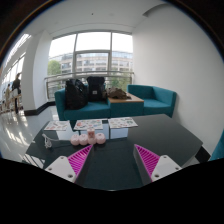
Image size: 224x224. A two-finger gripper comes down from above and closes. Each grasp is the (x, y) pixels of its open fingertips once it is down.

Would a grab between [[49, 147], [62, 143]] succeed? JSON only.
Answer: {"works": false, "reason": "slips"}

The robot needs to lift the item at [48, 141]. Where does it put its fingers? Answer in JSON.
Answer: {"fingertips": [[42, 141], [51, 138]]}

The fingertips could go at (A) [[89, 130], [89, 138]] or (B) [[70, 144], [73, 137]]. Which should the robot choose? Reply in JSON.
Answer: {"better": "A", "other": "slips"}

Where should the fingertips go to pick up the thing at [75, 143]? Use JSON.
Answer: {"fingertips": [[85, 133], [96, 131]]}

